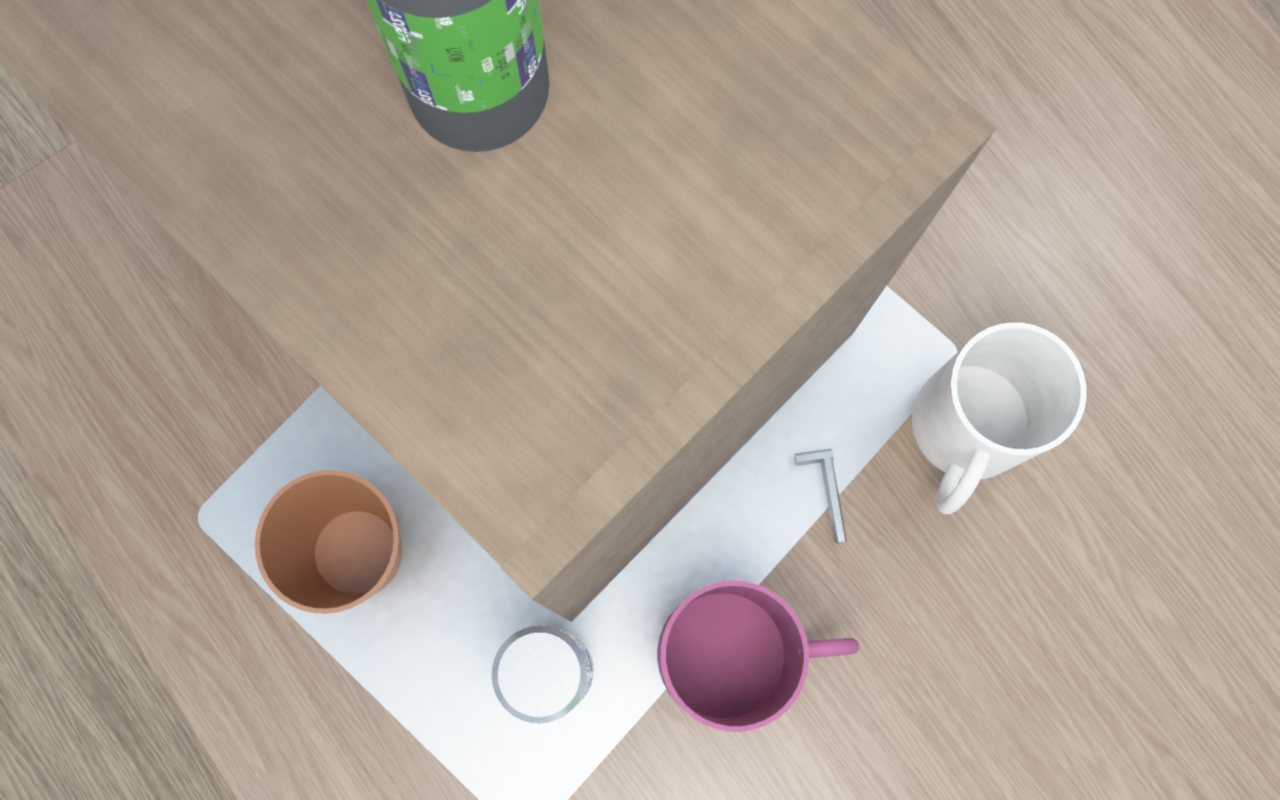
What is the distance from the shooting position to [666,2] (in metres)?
0.551

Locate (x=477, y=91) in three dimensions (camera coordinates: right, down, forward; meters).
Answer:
(-0.060, -0.115, 0.481)

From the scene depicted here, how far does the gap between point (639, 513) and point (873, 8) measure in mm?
503

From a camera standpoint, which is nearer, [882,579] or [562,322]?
[562,322]

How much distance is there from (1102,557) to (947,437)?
15.1cm

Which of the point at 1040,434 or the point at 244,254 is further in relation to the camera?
the point at 1040,434

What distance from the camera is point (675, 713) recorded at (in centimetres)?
83.7

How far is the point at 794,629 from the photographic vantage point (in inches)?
30.07

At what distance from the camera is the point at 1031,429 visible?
85.8 centimetres

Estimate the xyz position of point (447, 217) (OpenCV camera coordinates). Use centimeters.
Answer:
(-7.9, -7.5, 53.2)

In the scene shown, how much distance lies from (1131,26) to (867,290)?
1.353 ft

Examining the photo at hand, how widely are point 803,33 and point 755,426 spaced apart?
30.9cm

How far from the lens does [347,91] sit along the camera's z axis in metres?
0.542

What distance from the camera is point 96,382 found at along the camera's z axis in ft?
2.874

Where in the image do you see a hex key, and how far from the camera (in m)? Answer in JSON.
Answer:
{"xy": [829, 488], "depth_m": 0.857}

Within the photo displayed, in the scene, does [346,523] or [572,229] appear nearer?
[572,229]

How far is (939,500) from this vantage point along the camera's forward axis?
81.6cm

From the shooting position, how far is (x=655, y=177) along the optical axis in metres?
0.536
